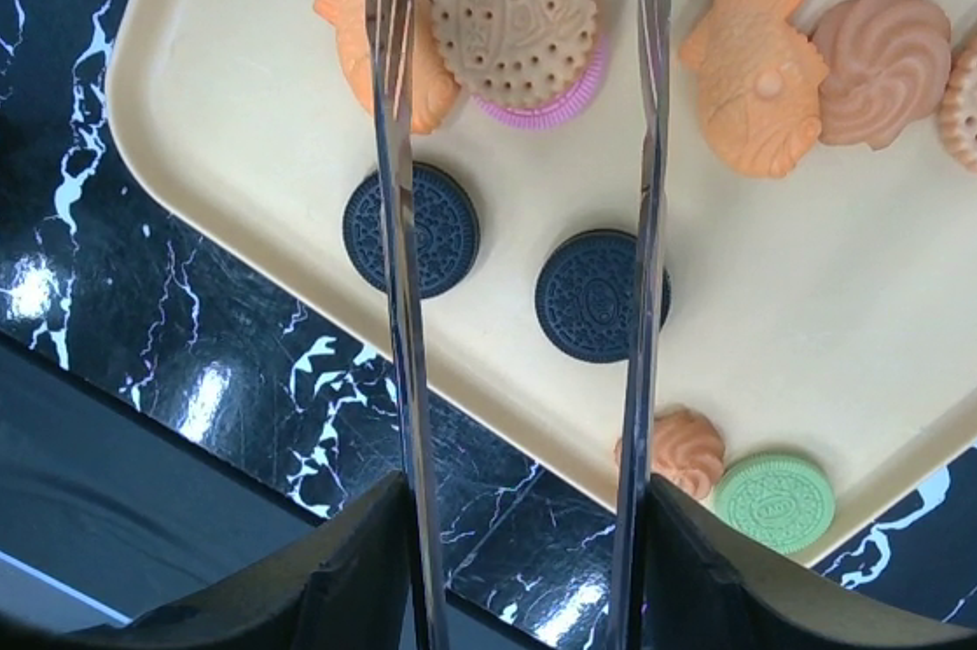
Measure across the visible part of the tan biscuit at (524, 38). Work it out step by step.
Physical size ~ 4.5 cm
Edge pixels: (437, 38), (596, 38)
Size in pixels = 596 - 437 = 159 px
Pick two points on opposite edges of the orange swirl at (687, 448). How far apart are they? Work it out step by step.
Physical size ~ 3.2 cm
Edge pixels: (653, 427), (722, 471)
Size in pixels = sqrt((722 - 653)**2 + (471 - 427)**2) = 82 px
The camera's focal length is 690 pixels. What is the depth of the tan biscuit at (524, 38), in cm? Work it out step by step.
Depth = focal length * physical size / size in pixels = 690 * 4.5 / 159 = 19.5 cm
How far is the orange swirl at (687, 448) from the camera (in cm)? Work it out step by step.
Depth = focal length * physical size / size in pixels = 690 * 3.2 / 82 = 26.9 cm
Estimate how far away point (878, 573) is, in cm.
28.8
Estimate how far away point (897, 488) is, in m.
0.254
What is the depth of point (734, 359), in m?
0.247
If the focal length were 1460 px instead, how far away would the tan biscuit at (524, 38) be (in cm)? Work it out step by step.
Depth = focal length * physical size / size in pixels = 1460 * 4.5 / 159 = 41.3 cm
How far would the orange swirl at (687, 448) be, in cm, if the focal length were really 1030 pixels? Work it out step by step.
Depth = focal length * physical size / size in pixels = 1030 * 3.2 / 82 = 40.2 cm
